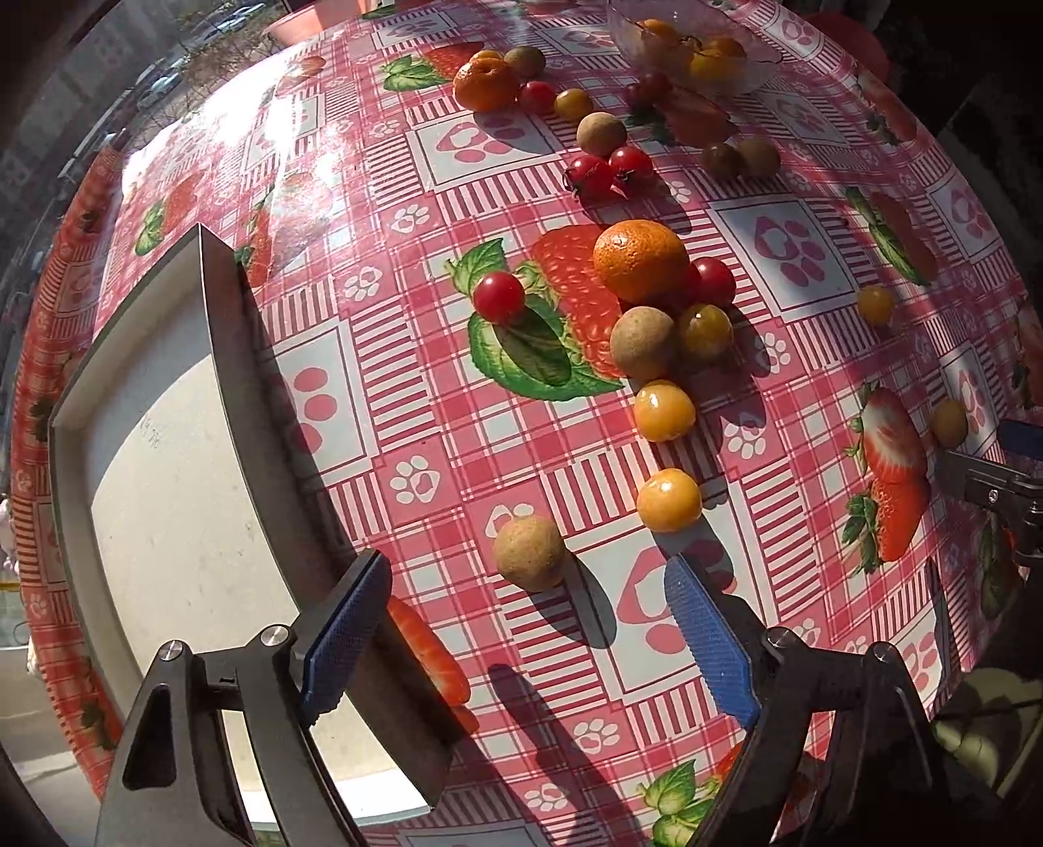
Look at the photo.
Does the yellow fruit located at [668, 501] fit in 5 cm of space side to side? -> yep
How far away does the round orange-yellow fruit located at [639, 257] sit from the point where this was shot? Tell me briefly. -> Roughly 12 cm from the viewpoint.
The round orange-yellow fruit located at [639, 257] to the yellow fruit located at [668, 501], how far? Tell me briefly. -> Just about 8 cm.
